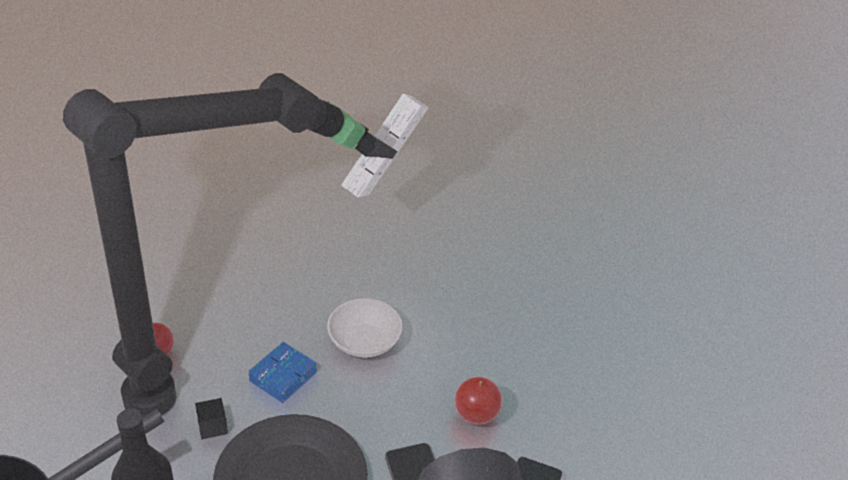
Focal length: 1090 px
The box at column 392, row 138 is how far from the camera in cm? 177
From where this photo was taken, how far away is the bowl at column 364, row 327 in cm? 184
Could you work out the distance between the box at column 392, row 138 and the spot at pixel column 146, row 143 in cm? 66
